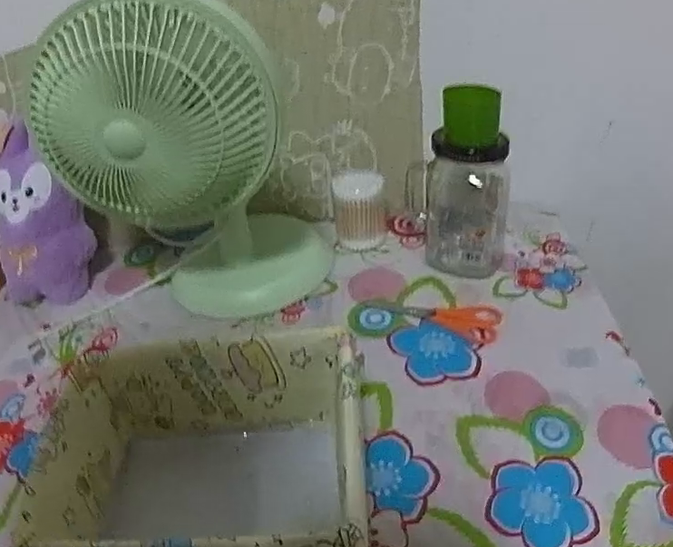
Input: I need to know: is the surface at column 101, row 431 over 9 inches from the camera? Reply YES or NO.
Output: YES
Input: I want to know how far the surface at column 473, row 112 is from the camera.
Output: approx. 18.4 inches
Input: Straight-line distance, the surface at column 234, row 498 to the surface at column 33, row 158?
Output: approx. 17.6 inches
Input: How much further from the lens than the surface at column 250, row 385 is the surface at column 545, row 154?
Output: approx. 10.2 inches
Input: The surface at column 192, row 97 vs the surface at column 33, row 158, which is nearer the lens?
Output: the surface at column 192, row 97
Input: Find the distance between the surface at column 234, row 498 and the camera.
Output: approx. 14.2 inches
